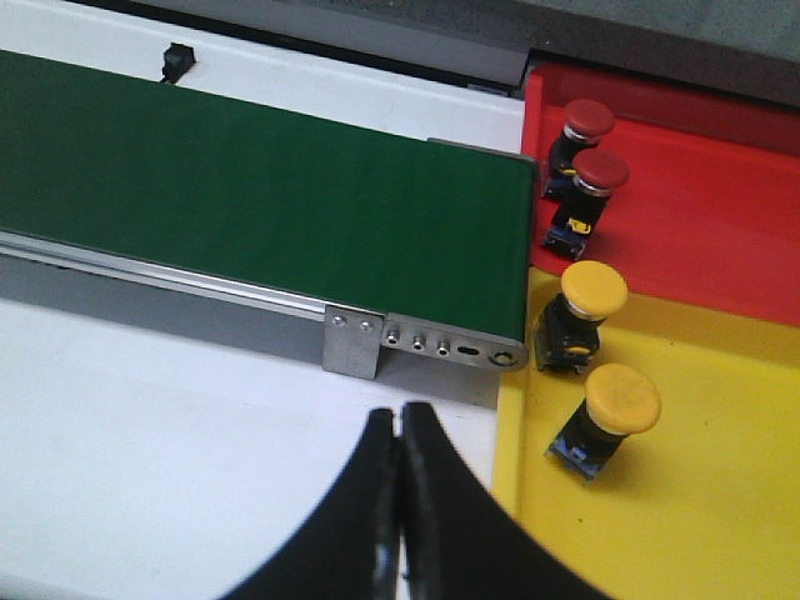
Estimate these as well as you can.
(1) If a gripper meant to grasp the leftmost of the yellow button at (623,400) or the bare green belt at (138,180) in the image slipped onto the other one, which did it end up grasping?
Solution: the yellow button
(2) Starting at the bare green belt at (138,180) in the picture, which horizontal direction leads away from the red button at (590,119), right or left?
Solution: left
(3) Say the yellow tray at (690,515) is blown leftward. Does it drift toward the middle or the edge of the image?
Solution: the middle
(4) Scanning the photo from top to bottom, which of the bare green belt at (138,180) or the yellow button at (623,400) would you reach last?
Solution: the yellow button
